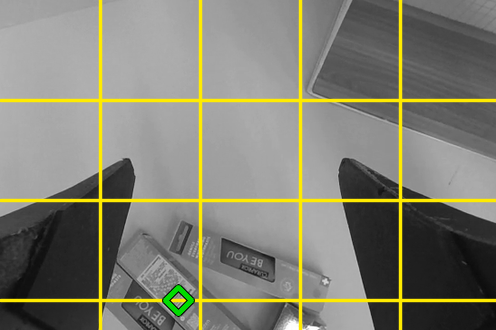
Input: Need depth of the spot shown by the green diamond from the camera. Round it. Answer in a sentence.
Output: The depth of the spot shown by the green diamond is 36 cm.
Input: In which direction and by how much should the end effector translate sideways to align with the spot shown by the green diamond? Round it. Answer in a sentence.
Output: The arm's lateral step to align the jaws with the spot shown by the green diamond is 6 cm left.
